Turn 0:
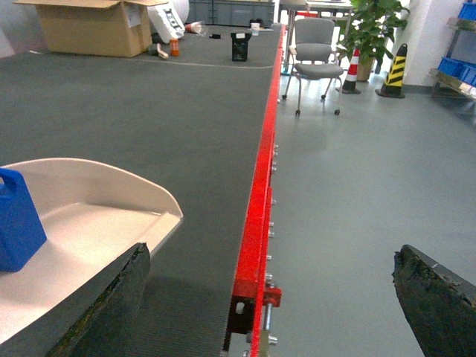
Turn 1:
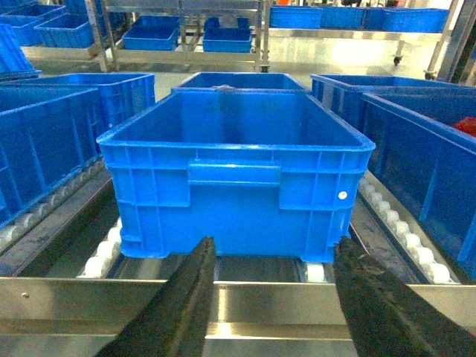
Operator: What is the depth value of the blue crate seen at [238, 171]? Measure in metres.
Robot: 0.33
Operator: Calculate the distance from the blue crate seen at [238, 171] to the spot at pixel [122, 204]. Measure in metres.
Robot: 0.16
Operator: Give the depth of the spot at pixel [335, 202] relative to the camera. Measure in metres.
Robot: 0.35
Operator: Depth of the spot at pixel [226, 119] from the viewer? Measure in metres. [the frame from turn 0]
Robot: 0.87
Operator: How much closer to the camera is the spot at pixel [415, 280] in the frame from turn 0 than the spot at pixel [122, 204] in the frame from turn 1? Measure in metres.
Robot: 0.28
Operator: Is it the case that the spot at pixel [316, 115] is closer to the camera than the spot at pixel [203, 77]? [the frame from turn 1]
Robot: yes
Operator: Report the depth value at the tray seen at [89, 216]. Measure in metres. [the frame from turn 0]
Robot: 0.34
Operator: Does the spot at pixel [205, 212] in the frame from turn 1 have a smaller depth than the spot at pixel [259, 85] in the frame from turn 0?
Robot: yes
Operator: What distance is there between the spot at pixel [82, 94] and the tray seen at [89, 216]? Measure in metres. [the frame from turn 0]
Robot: 0.84
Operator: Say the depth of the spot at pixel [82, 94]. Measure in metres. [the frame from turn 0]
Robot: 1.01
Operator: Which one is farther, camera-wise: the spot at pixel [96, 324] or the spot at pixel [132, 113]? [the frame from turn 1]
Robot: spot at pixel [132, 113]
